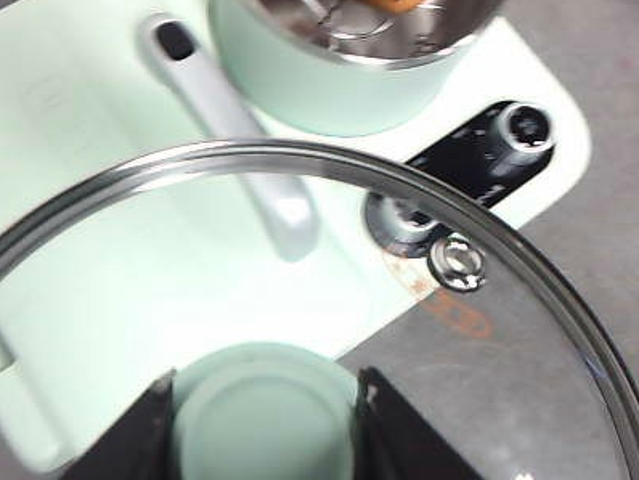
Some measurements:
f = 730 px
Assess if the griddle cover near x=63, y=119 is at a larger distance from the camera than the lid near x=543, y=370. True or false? False.
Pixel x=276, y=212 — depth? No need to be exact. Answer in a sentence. In camera coordinates, pixel x=276, y=212 has a depth of 34cm.
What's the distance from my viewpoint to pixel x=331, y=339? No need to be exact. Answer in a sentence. The distance between the lens and pixel x=331, y=339 is 36cm.
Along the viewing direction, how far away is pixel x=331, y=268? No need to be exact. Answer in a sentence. Pixel x=331, y=268 lies at roughly 37cm from the camera.
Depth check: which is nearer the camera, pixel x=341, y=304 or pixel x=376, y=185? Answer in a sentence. Of pixel x=341, y=304 and pixel x=376, y=185, the camera is closer to pixel x=376, y=185.
